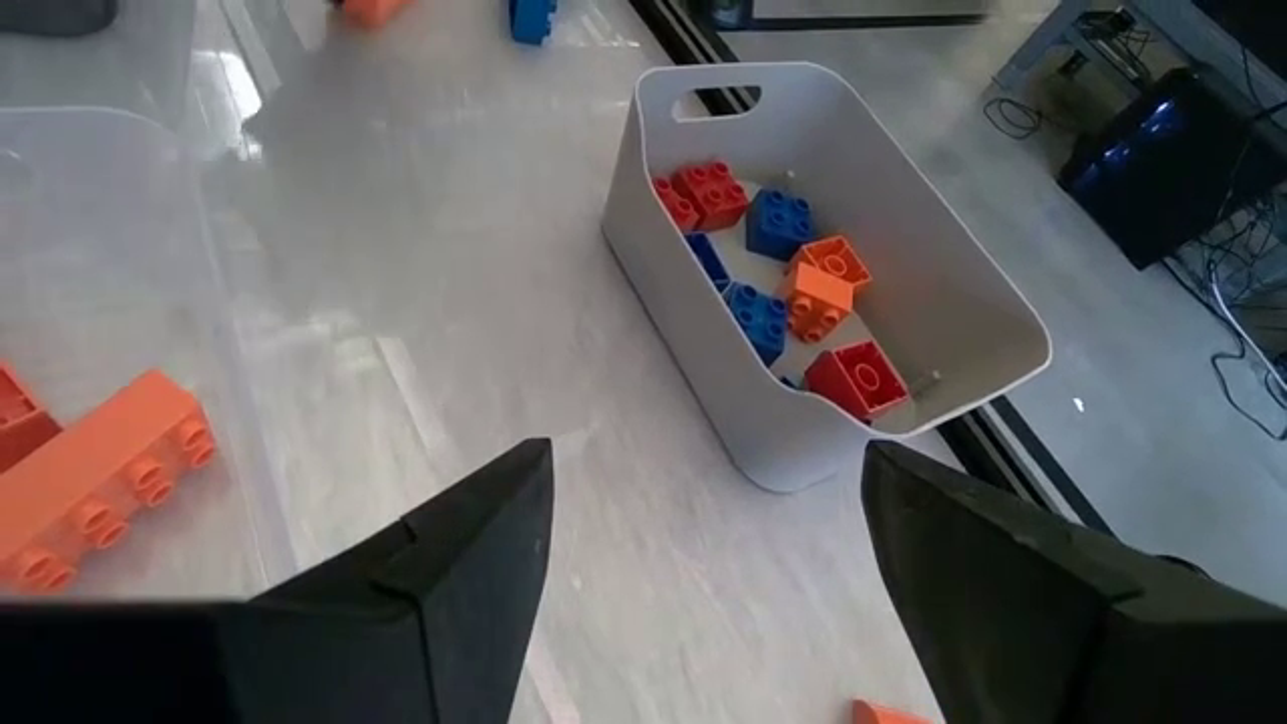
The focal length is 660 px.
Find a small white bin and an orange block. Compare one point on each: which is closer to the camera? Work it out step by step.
Small white bin: pixel (954, 324), depth ≈ 32.9 cm
Orange block: pixel (101, 473), depth ≈ 17.8 cm
Comparison: 17.8 < 32.9
Closer: orange block
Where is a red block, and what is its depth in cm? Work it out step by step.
Pixel: (851, 375)
Opposite edges: (836, 350), (872, 415)
Size in pixels = √((872 - 836)² + (415 - 350)²) = 74 px
Real size ≈ 3.3 cm
Distance from the camera = focal length · real size / size in pixels = 660 · 3.3 / 74 = 29.4 cm
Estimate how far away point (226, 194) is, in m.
0.285
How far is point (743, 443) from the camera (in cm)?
28.7
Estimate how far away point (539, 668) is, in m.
0.230
